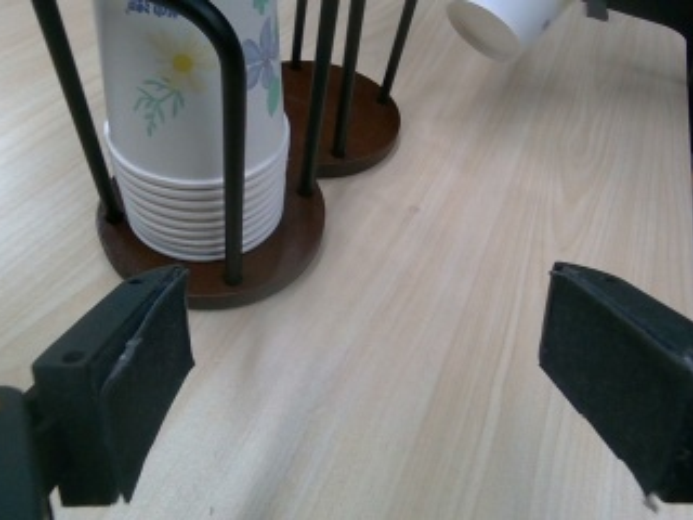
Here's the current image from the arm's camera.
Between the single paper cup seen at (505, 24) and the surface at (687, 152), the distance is 17.7 cm.
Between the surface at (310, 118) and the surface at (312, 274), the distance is 7.0 cm.
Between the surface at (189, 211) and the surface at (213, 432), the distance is 8.3 cm.
